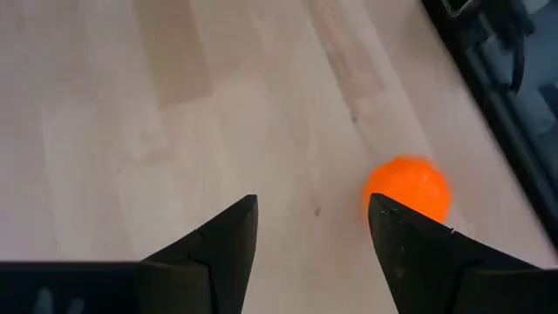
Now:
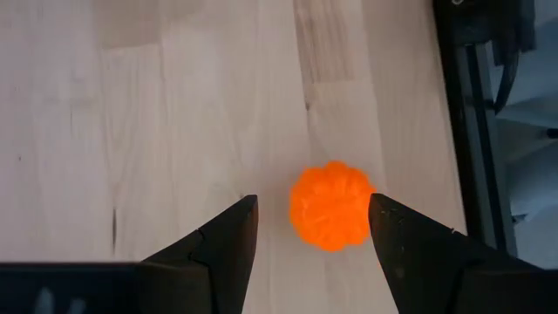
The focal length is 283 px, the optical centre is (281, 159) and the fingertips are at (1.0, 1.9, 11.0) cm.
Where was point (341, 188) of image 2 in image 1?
[412, 179]
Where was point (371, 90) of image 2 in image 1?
[405, 95]
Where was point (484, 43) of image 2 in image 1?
[487, 39]
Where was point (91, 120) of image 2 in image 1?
[164, 168]
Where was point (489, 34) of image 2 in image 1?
[491, 28]
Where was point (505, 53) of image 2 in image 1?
[510, 40]
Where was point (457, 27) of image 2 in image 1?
[461, 32]
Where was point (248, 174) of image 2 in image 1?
[317, 188]
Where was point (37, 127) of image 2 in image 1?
[116, 182]
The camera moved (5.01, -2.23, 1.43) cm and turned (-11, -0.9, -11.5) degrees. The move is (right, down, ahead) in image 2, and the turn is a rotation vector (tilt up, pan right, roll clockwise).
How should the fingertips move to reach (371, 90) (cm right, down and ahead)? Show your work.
Same point in image 1: (405, 95)
Lens distortion: small
Corrected for the turn = (405, 95) rotated by (11, 0.9, 11.5) degrees = (434, 63)
Parallax in x = 434 - 371 = 63 px
Pixels from centre = 434 - 281 = 153 px
Depth = (focal length * move right - pixels from centre * move ahead) / parallax = (283 * 5.01 - 153 * 1.43) / 63 = (1417.83 - 218.79) / 63 = 1199.04 / 63 = 19.0 cm
Right of the camera = (x - centre x) * depth / focal length = (371 - 281) * 19.0 / 283 = 6.0 cm
Down from the camera = (y - centre y) * depth / focal length = (90 - 159) * 19.0 / 283 = -4.6 cm
From the fingertips = (right, down, depth) - fingertips = (6.0, -4.6, 19.0) - (1.0, 1.9, 11.0) = (5.0, -6.5, 8.0) cm
Would the fingertips close on that exact spot? no
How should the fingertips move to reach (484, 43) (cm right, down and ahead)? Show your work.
Same point in image 1: (487, 39)
Lens distortion: small
Corrected for the turn = (487, 39) rotated by (11, 0.9, 11.5) degrees = (541, 18)
Parallax in x = 541 - 484 = 57 px
Pixels from centre = 541 - 281 = 260 px
Depth = (focal length * move right - pixels from centre * move ahead) / parallax = (283 * 5.01 - 260 * 1.43) / 57 = (1417.83 - 371.8) / 57 = 1046.03 / 57 = 18.4 cm
Right of the camera ~ 13.4 cm
Down from the camera ~ -7.7 cm
From the fingertips = (right, down, depth) - fingertips = (13.4, -7.7, 18.4) - (1.0, 1.9, 11.0) = (12.4, -9.6, 7.4) cm
Would the fingertips close on that exact spot? no
